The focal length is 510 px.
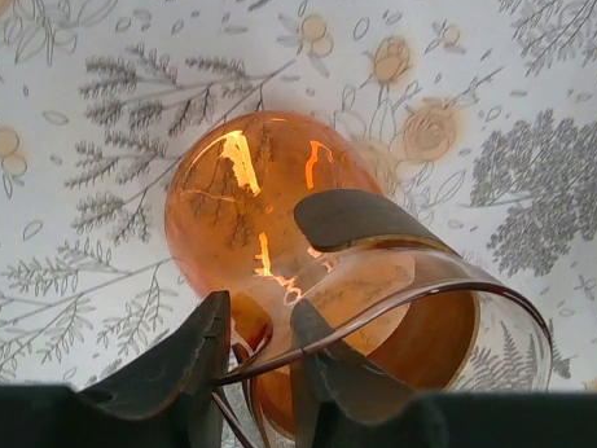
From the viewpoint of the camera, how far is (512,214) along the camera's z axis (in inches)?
10.72

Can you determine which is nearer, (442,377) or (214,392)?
(214,392)

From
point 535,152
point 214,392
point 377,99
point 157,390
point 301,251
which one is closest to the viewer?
point 157,390

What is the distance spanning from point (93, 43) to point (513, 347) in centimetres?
18.5

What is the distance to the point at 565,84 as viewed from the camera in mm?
256

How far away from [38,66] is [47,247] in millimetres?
78

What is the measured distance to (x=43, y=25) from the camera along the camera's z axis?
193mm

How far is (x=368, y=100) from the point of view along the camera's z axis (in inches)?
9.23

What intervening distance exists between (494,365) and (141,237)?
0.524 feet

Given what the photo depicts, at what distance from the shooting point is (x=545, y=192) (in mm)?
273

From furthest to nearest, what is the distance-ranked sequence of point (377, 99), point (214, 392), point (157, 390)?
point (377, 99)
point (214, 392)
point (157, 390)

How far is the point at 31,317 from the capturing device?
22.8 centimetres

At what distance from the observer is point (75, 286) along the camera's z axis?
0.228 metres

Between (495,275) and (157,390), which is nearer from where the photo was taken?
(157,390)

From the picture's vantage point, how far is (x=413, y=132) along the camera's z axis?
245 millimetres

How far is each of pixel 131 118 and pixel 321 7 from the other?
0.094 metres

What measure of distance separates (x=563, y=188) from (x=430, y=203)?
76 mm

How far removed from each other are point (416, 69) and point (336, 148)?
6.7cm

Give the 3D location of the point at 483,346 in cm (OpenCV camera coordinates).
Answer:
(4.7, 3.1, 13.1)

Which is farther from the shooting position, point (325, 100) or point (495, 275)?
point (495, 275)

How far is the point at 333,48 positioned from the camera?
22.3 cm

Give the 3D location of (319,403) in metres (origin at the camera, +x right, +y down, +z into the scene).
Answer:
(0.003, 0.025, 0.070)

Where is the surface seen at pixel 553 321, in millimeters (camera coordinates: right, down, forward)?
(149, 58, 303)
